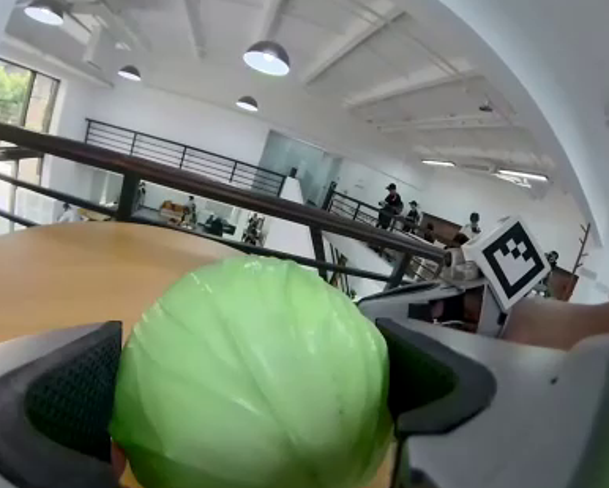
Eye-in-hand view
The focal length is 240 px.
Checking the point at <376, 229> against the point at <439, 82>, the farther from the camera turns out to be the point at <439, 82>.
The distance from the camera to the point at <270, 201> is 916 millimeters.
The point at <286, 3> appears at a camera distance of 2694 millimeters.
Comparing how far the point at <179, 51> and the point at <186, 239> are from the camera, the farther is the point at <179, 51>.
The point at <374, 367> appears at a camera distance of 101 millimeters.
